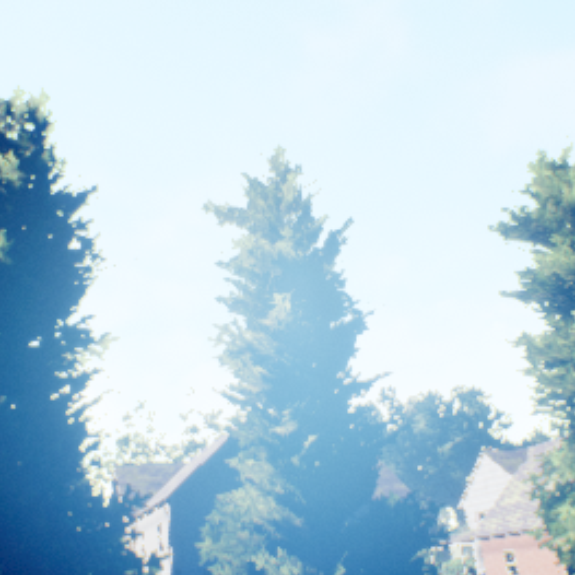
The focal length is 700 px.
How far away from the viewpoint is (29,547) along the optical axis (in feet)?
34.4

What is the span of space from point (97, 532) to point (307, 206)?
31.1ft

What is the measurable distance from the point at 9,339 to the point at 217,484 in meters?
27.5

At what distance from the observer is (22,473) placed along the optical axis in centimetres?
1121

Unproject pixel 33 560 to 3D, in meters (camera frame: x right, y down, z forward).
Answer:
(-3.83, 4.14, 10.52)

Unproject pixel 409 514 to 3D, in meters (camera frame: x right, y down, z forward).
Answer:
(2.34, 4.36, 13.26)

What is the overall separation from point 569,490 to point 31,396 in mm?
15209

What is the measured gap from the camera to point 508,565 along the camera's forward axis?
4387cm

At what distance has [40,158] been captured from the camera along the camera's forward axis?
12924 mm

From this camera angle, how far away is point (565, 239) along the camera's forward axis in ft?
65.2

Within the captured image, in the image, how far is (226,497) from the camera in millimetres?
15857

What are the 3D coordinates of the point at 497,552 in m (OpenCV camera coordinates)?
(12.83, 16.21, 42.26)

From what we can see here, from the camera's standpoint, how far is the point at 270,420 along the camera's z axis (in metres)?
15.5

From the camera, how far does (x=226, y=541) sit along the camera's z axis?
1417 cm

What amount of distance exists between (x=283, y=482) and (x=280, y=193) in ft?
23.2

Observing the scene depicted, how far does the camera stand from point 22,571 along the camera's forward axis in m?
10.6
